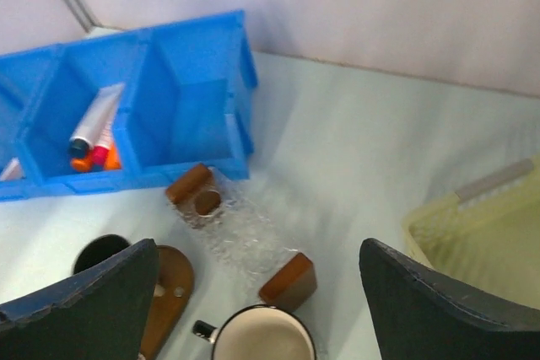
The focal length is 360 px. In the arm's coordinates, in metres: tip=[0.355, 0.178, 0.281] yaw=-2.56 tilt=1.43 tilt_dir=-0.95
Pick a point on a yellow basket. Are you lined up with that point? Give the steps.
Yellow basket: at (515, 235)
Where the gripper would land if lowered straight down: (323, 349)
Gap right in the picture ≈ 0.212 m
Gap up in the picture ≈ 0.106 m
Picture right, in the arm's axes = (cos(yaw), sin(yaw)) = (cos(-2.56), sin(-2.56)) = (-0.836, -0.549)
Picture up, in the arm's axes = (-sin(yaw), cos(yaw)) = (0.549, -0.836)
Move = gap right · picture right + gap up · picture up = 0.212 · (-0.836, -0.549) + 0.106 · (0.549, -0.836) = (-0.119, -0.205) m
Target = tip + move = (0.355, 0.178) + (-0.119, -0.205) = (0.236, -0.027) m
Distance to move = √((-0.119)² + (-0.205)²) = 0.237 m
Lined up (within 0.02 m)? 0.237 ≥ 0.02, so no
